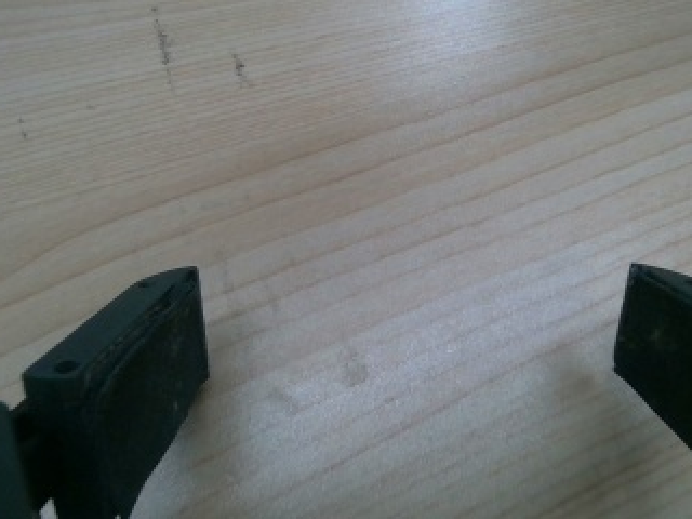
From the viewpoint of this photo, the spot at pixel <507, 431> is 95 millimetres away.
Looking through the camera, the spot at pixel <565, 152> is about 130 millimetres away.
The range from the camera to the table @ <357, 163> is 128 millimetres.
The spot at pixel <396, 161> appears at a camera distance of 128 millimetres.
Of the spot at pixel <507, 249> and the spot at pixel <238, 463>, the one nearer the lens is the spot at pixel <238, 463>.
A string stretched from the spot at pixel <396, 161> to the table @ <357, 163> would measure 11 millimetres.
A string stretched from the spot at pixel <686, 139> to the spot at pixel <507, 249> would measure 69 millimetres.
